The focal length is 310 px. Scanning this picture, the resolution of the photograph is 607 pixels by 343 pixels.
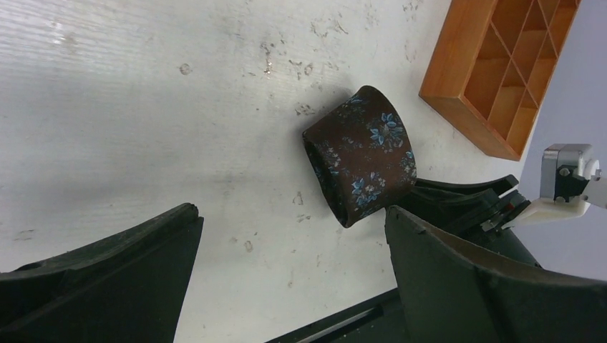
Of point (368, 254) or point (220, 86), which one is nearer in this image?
point (220, 86)

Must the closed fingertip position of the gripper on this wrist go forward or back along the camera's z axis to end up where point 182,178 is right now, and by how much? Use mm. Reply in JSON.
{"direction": "forward", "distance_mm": 60}

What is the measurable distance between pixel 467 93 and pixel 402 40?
145mm

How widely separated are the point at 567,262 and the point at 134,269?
2.807 ft

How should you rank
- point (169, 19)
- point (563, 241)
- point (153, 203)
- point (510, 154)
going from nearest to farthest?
point (169, 19) → point (153, 203) → point (510, 154) → point (563, 241)

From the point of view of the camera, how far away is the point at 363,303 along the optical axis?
15.63 inches

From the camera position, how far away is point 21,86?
0.487 ft

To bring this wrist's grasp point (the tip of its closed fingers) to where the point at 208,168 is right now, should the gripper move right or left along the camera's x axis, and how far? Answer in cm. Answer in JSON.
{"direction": "left", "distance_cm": 6.1}

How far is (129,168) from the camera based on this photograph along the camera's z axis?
188 millimetres

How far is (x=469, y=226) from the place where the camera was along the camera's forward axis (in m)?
0.251

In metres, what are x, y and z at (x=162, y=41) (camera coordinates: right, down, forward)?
(-0.082, -0.079, 0.181)

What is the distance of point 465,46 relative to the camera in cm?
32.5

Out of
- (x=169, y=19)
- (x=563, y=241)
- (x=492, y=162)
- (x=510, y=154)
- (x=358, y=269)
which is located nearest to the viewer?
(x=169, y=19)

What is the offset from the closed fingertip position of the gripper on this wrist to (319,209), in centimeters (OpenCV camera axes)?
(2.2, 1.6, 15.2)

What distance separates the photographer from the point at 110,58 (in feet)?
0.550

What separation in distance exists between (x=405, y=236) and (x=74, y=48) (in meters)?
0.184

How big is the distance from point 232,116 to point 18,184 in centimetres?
12.4

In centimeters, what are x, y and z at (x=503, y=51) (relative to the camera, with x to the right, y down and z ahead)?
(23.9, -14.8, 36.3)

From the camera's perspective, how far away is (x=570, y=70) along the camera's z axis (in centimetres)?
65.0

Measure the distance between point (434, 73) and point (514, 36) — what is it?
126mm

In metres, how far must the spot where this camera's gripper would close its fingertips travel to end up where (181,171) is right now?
0.098

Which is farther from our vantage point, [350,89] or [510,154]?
[510,154]

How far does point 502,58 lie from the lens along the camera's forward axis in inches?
14.95

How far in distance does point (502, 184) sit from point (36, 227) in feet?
1.125

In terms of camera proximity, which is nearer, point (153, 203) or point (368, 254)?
point (153, 203)

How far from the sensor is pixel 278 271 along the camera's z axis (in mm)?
288

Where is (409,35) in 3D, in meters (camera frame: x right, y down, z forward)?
(0.112, -0.145, 0.319)
